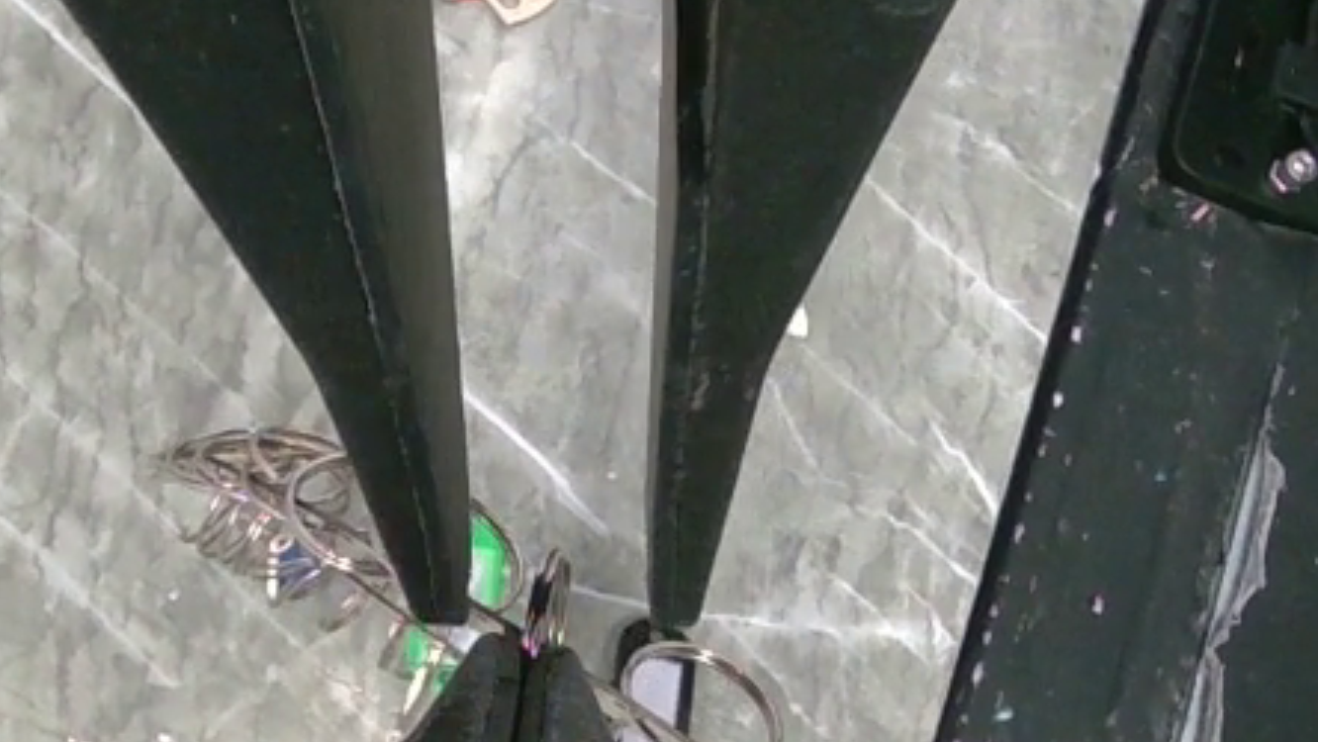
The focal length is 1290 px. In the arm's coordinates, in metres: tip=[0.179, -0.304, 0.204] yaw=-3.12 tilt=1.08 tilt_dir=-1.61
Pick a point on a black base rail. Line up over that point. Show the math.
Black base rail: at (1144, 547)
Spot straight below the gripper: (478, 726)
Error right in the image ≈ 0.187 m
Error up in the image ≈ 0.052 m
Image right, in the arm's axes = (cos(yaw), sin(yaw)) = (cos(-3.12), sin(-3.12)) = (-1.000, -0.022)
Image up, in the arm's axes = (-sin(yaw), cos(yaw)) = (0.022, -1.000)
Move = error right × image right + error up × image up = 0.187 × (-1.000, -0.022) + 0.052 × (0.022, -1.000) = (-0.186, -0.056) m
Goal = tip + move = (0.179, -0.304) + (-0.186, -0.056) = (-0.007, -0.360) m
Distance to move = √((-0.186)² + (-0.056)²) = 0.194 m
Already lined up (within 0.02 m)? 0.194 ≥ 0.02, so no
